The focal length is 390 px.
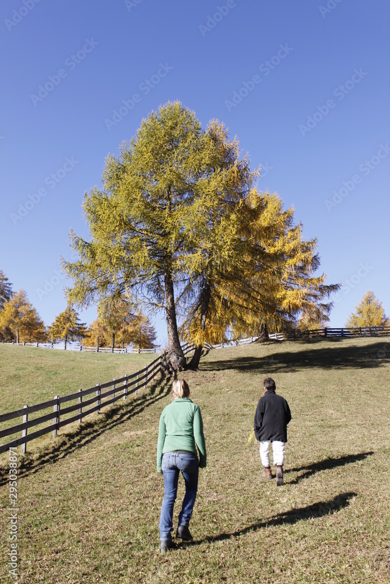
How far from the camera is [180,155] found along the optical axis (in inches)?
782

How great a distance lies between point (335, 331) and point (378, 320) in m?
20.1

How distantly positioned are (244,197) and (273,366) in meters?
9.55

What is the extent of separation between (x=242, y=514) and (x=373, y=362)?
1849 centimetres

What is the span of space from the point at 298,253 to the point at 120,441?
22.4 m

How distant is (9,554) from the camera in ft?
16.0

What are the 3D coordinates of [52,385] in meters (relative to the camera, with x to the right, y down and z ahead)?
(-7.08, 4.63, 19.48)

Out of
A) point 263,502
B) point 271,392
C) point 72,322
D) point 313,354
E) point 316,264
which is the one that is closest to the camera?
point 263,502

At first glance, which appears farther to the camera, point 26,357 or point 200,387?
point 26,357

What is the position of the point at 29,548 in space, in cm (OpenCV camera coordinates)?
(-214, 331, 507)

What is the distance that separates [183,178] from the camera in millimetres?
19484

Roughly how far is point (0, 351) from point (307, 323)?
23.1 meters

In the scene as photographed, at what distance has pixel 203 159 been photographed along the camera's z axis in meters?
19.4

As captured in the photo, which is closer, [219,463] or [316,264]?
[219,463]

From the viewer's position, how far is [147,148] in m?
19.7

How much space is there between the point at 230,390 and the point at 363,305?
48.7 m

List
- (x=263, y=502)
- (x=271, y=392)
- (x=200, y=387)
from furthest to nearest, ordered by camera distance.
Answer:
(x=200, y=387)
(x=271, y=392)
(x=263, y=502)

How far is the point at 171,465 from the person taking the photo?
176 inches

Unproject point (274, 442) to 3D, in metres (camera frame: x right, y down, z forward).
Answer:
(1.43, 2.72, 7.06)

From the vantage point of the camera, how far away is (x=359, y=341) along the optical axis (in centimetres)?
3238

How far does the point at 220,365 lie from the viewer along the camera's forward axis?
77.3ft

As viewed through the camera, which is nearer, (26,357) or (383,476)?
(383,476)

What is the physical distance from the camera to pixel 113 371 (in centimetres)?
2461
